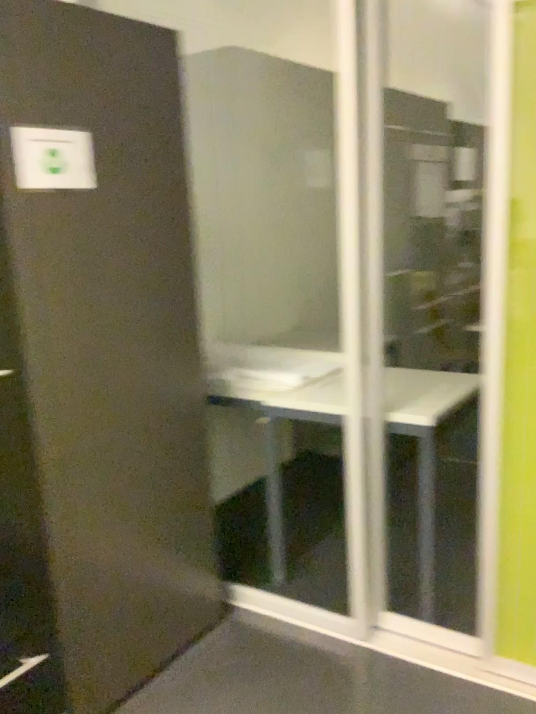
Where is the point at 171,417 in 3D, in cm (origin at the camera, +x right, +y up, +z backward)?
(-30, -19, -216)

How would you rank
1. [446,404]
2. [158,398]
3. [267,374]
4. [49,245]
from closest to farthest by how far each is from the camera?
1. [49,245]
2. [158,398]
3. [446,404]
4. [267,374]

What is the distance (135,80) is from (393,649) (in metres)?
1.87

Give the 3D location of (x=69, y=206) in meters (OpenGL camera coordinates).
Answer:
(-0.50, 0.38, -1.76)

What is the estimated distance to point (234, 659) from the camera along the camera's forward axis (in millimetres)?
2201

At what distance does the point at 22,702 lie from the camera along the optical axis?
1.78 metres

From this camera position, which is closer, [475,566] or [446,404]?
[475,566]

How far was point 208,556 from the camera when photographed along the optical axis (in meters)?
2.45

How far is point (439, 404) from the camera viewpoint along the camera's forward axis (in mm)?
2299

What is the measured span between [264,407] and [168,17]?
1.55 metres

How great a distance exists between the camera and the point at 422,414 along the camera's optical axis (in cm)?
222

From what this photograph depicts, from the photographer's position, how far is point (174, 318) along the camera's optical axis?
2114 millimetres

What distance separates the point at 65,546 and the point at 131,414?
0.41 meters

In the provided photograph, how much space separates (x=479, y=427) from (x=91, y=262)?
1.21 meters

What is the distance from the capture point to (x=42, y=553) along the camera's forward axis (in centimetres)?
177

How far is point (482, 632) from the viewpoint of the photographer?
2117 mm

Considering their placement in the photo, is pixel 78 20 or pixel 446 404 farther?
pixel 446 404

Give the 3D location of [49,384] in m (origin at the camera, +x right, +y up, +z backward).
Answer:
(-0.53, -0.07, -1.72)

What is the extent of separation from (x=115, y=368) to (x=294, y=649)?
1077 millimetres

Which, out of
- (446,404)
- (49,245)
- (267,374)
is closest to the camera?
(49,245)

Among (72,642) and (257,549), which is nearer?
(72,642)

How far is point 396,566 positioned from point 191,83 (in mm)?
2189

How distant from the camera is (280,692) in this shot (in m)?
2.05
